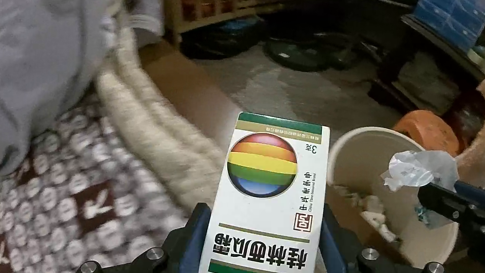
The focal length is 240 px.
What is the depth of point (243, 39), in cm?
103.8
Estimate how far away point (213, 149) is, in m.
0.204
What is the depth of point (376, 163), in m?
0.444
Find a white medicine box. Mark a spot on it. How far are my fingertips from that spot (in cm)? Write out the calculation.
Where the fingertips would meet: pixel (261, 214), depth ≈ 13.1 cm
White medicine box: pixel (265, 213), depth ≈ 10.2 cm
Ahead = object depth - fingertip depth = 10.2 - 13.1 = -2.9 cm
Right of the fingertips ≈ 0.2 cm
Down from the fingertips ≈ -0.8 cm
Straight-line distance = √(ahead² + right² + down²) = √((-2.9)² + 0.2² + (-0.8)²) = 3.0 cm
